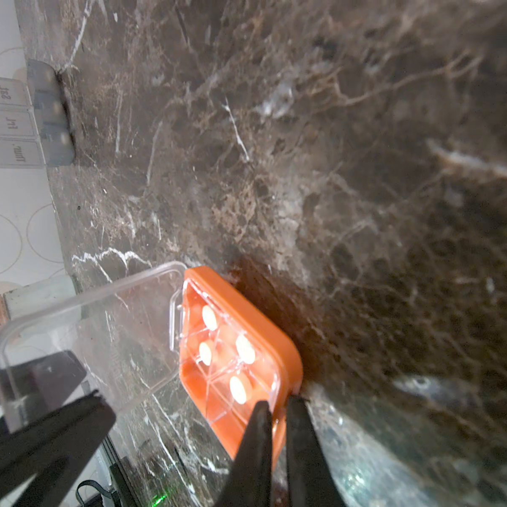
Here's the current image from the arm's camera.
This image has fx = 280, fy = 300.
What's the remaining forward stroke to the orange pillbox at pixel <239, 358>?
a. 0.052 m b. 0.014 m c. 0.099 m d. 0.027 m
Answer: d.
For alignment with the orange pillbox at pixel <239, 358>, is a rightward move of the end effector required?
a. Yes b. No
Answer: b.
